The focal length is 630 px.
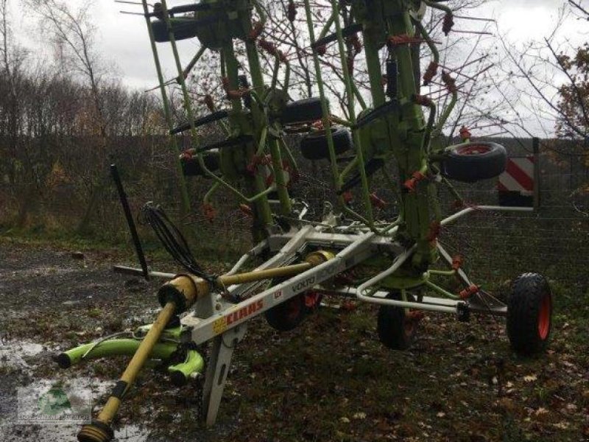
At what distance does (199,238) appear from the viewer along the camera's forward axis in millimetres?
12211

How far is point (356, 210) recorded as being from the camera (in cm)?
979

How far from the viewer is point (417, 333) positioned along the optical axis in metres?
6.27

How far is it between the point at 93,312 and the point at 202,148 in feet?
9.99

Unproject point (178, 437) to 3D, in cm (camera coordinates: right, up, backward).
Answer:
(-75, -139, -403)

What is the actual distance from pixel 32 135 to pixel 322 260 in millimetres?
22797

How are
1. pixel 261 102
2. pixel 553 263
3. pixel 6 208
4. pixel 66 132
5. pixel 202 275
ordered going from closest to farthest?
pixel 202 275, pixel 261 102, pixel 553 263, pixel 6 208, pixel 66 132

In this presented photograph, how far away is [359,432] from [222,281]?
133 cm

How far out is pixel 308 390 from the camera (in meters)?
4.79

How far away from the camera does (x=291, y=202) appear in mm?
6180

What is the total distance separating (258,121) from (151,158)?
31.7 ft

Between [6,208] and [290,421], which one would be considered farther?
[6,208]

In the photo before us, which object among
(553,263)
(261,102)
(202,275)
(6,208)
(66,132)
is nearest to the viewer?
(202,275)

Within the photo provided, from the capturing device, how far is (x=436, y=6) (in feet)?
16.4

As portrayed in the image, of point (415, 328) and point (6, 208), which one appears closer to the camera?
point (415, 328)

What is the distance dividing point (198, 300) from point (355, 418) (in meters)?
1.37

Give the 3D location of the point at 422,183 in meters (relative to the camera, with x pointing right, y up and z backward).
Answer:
(1.04, 0.30, -5.08)

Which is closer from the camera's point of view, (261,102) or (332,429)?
(332,429)

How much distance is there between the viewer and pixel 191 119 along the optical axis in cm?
500

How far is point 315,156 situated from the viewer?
5.68 meters

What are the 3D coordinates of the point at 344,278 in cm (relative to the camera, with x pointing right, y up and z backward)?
(45, -52, -562)

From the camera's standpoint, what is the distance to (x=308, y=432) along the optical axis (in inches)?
160

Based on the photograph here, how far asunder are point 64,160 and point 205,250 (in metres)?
11.3
